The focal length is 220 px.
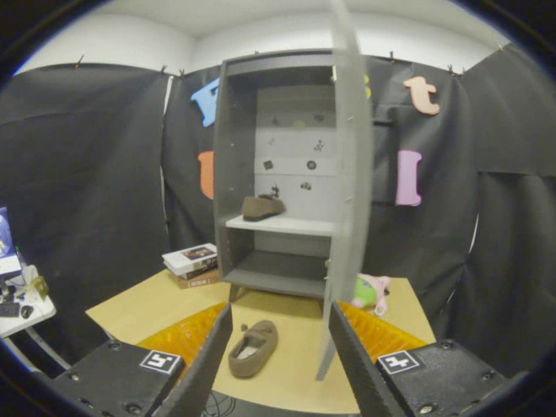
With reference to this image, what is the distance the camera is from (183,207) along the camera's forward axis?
1234 mm

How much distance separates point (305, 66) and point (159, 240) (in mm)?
1304

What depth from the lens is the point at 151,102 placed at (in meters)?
1.121

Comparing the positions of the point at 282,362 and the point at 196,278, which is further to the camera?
the point at 196,278

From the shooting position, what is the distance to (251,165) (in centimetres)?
84.8

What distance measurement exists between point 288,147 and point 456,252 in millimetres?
1092

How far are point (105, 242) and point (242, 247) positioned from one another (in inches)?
33.27

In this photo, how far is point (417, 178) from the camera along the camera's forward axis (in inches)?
37.06

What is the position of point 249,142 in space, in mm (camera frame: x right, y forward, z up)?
(-109, 816, 294)

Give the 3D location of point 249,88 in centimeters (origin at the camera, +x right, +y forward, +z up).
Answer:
(-11.2, 75.5, 55.1)

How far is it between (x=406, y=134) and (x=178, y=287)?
52.76 inches

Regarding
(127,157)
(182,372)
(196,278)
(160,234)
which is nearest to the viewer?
(182,372)

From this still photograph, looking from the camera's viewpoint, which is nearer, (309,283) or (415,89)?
(309,283)

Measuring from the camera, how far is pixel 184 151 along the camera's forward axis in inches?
48.40

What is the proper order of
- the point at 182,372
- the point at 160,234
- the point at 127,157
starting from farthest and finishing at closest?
the point at 160,234 > the point at 127,157 > the point at 182,372

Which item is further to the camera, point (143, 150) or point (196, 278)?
point (143, 150)

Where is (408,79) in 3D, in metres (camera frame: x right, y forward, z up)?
(0.716, 0.858, 0.853)

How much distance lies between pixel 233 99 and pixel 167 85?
99.8cm

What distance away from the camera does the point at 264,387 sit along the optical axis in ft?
1.040

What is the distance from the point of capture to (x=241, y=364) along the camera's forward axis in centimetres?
34.6

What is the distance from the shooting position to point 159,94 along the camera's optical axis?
1.152m

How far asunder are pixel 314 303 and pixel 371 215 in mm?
586

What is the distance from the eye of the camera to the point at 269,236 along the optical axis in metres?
0.918
